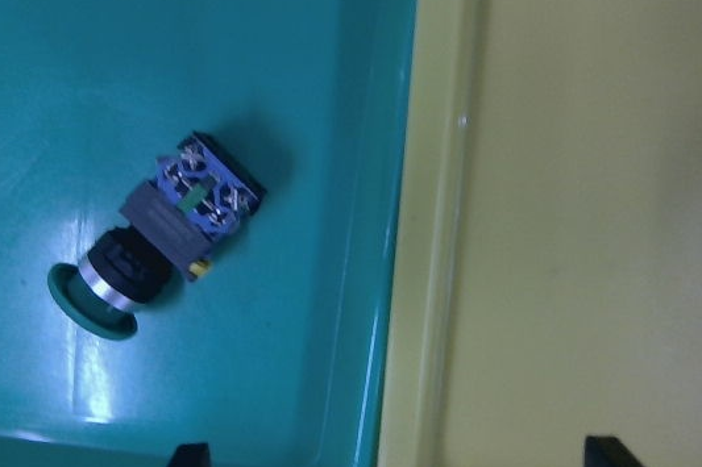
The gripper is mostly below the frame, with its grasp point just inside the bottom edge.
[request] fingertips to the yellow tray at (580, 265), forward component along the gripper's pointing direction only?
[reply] Around 9.3 cm to go.
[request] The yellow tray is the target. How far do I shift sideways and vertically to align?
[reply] 8.2 cm to the right and 3.5 cm up to line up with the yellow tray.
